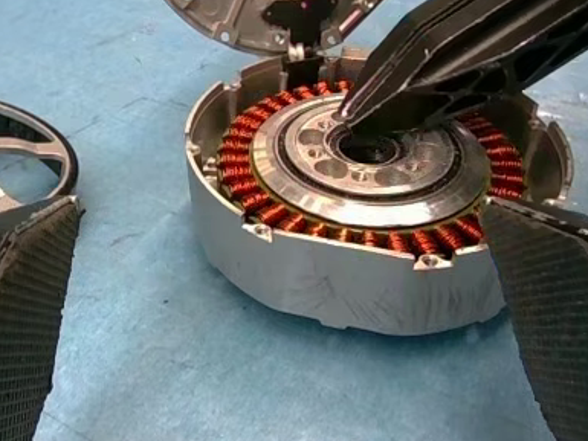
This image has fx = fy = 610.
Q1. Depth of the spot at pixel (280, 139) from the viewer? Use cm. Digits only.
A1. 15.9

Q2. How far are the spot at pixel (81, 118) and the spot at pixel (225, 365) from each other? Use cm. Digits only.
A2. 12.0

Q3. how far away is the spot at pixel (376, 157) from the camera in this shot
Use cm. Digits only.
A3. 15.2

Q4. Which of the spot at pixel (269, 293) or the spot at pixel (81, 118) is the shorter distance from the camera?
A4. spot at pixel (269, 293)

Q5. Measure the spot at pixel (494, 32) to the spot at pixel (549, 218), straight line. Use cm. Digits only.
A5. 6.9

